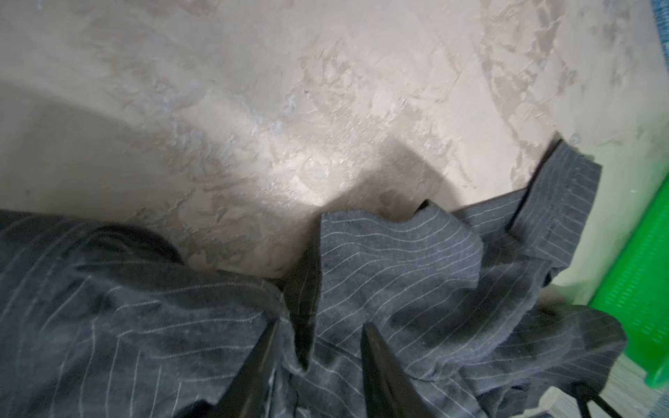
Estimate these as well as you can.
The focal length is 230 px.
(1) The spot at <133, 46> or the spot at <332, 46>: which one is nearer the camera? Reply in plain English.
Solution: Comparing the spot at <133, 46> and the spot at <332, 46>, the smaller distance from the camera belongs to the spot at <133, 46>.
(2) Please tell me the depth of the spot at <73, 61> as seen from the camera. Reply in plain English.
Solution: Looking through the camera, the spot at <73, 61> is about 3.8 inches away.
(3) Is the spot at <407, 118> nearer than 8.9 inches to the camera or not? (yes/no)
Solution: yes
(4) I need to know: is the spot at <267, 351> over 1.6 inches from the camera? (yes/no)
Solution: yes
(5) depth from camera for the spot at <148, 120>
Reply in plain English.
Solution: Looking through the camera, the spot at <148, 120> is about 4.4 inches away.
(6) how far away is the spot at <332, 46> from the spot at <152, 144>
Reply in plain English.
Solution: The Euclidean distance from the spot at <152, 144> to the spot at <332, 46> measures 4.2 inches.
